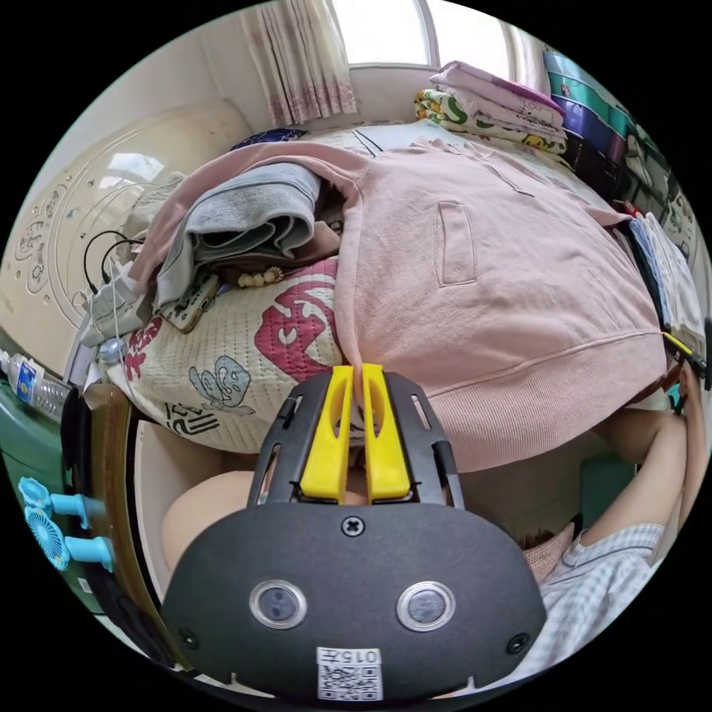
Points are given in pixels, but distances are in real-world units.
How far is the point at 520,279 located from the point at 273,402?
325 millimetres

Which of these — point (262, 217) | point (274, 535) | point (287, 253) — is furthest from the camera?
point (287, 253)

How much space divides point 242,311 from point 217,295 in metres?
0.075

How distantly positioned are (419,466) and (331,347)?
161 millimetres

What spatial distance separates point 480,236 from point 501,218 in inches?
3.91

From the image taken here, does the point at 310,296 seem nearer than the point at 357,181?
Yes

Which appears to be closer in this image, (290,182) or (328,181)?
(290,182)

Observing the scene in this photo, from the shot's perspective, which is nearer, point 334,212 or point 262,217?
point 262,217

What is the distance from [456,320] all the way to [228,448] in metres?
0.372

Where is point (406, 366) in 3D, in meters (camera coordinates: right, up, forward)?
(0.045, -0.003, 0.191)

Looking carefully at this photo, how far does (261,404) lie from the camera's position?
222mm

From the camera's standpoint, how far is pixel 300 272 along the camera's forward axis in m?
0.254

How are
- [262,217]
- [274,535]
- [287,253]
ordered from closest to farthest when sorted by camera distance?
[274,535]
[262,217]
[287,253]

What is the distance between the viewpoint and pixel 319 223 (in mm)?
277

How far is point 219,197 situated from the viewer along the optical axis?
178 millimetres

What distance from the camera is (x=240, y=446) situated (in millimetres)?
295

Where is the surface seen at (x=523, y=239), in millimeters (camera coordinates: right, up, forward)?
(255, 191, 227)

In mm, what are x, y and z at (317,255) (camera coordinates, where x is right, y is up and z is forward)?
(-56, 151, 266)

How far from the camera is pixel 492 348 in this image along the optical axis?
0.175m

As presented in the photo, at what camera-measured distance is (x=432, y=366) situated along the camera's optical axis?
7.34 inches

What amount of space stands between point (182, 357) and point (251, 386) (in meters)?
0.129

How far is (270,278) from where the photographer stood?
245mm

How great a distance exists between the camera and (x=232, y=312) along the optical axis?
23.6cm
